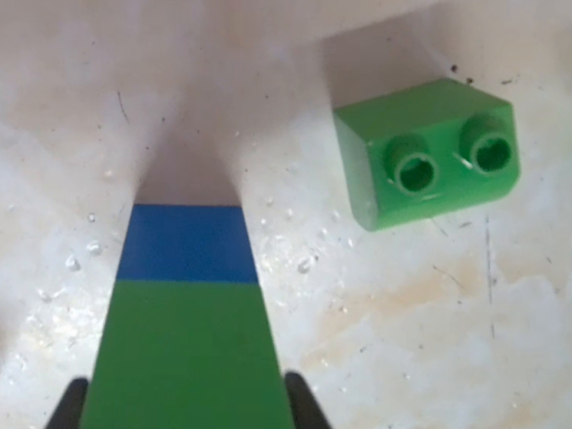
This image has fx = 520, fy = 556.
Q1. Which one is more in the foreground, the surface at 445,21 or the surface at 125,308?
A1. surface at 125,308

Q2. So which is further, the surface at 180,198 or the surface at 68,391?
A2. surface at 180,198

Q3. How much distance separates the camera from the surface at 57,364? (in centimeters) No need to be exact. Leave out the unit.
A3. 16

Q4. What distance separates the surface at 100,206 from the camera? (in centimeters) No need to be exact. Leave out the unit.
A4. 14

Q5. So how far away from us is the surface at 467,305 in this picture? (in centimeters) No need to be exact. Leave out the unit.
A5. 17

